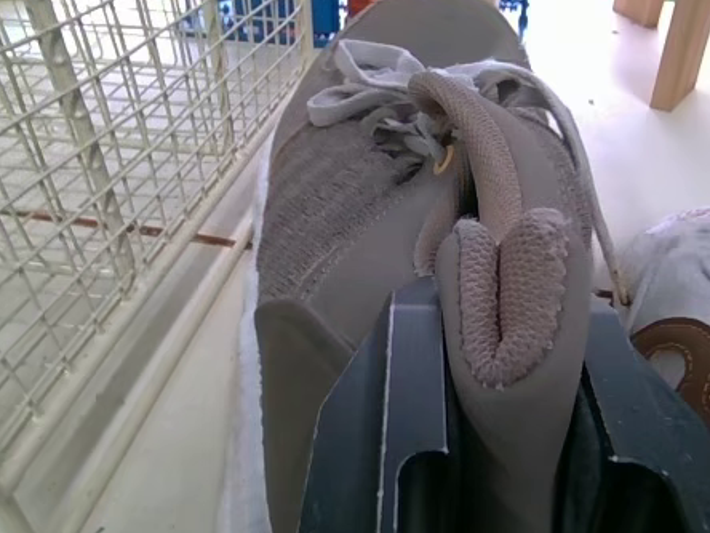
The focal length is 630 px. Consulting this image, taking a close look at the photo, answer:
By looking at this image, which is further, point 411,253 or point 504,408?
point 411,253

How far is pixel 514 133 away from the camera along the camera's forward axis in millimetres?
103

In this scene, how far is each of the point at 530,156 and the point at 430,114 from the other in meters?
0.031

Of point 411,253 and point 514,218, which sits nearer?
point 514,218

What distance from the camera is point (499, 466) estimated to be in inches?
2.55

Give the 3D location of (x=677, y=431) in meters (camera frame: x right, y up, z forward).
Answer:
(0.033, -0.017, 0.060)

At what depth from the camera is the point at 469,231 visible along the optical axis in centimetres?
8.1

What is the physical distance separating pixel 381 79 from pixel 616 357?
97 millimetres

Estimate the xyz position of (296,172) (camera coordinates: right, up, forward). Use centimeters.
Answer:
(-1.3, 2.2, 14.4)

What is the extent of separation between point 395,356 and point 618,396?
2.4 centimetres

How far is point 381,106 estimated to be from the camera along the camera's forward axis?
0.140 metres

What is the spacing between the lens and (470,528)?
0.230 ft

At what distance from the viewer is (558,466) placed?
2.56 inches

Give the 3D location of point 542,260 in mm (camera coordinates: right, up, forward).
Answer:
(21, 1, 70)

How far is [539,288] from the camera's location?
0.067 m

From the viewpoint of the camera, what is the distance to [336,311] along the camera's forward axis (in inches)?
4.22

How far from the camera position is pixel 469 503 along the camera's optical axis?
69mm
